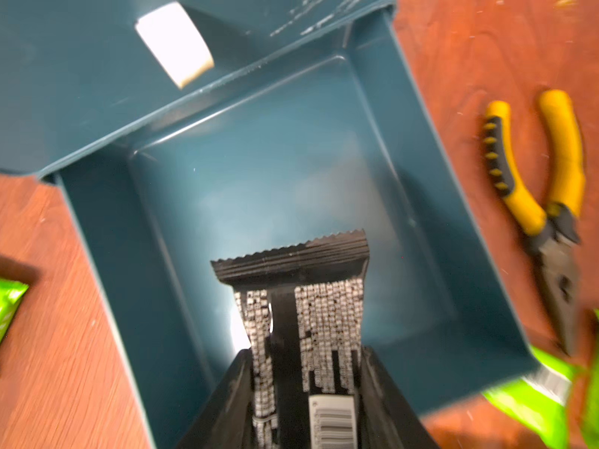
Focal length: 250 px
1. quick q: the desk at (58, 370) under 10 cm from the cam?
No
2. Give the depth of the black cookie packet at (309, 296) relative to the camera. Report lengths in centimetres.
Depth: 7.3 cm.
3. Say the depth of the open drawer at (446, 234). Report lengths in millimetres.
Its depth is about 146 mm.
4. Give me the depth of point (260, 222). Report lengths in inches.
7.3 in from the camera.
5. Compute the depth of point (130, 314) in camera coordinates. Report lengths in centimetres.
Point (130, 314) sits about 14.5 cm away.
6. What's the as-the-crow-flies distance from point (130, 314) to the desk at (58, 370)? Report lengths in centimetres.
Best guess: 12.0 cm.
